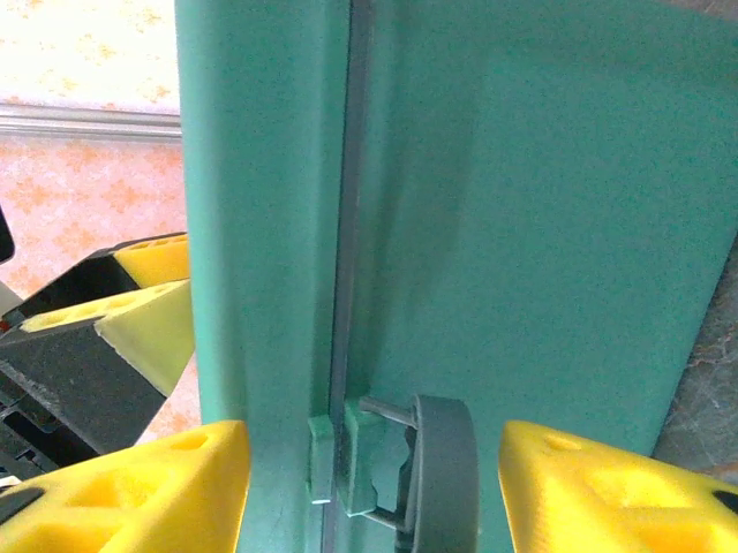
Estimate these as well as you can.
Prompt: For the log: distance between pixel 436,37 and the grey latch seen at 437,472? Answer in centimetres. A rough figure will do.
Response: approximately 7 cm

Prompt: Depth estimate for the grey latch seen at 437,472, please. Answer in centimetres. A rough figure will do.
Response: approximately 7 cm

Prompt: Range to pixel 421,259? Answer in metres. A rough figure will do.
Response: approximately 0.10 m

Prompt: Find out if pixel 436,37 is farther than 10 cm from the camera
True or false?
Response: false

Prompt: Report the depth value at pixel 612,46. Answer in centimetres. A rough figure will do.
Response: approximately 10 cm

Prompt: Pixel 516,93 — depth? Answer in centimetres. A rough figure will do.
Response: approximately 9 cm

